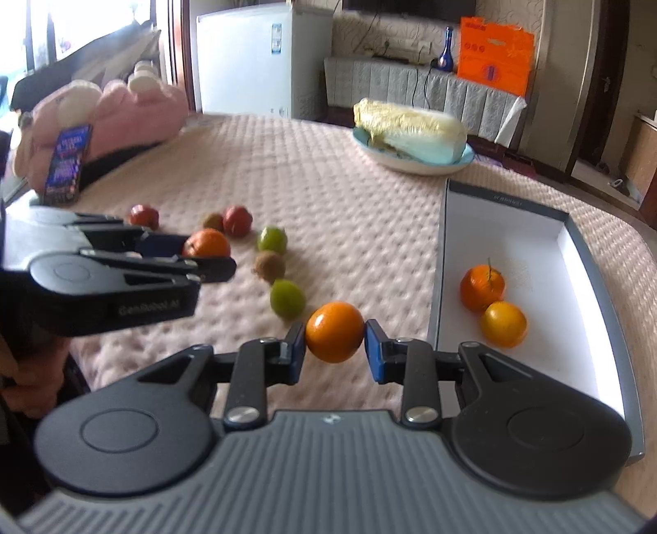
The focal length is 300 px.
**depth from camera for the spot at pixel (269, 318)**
22.8 cm

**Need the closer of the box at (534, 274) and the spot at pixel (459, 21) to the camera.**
the box at (534, 274)

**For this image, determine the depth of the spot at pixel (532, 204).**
31.4 cm

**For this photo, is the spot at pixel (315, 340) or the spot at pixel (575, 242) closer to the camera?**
the spot at pixel (315, 340)

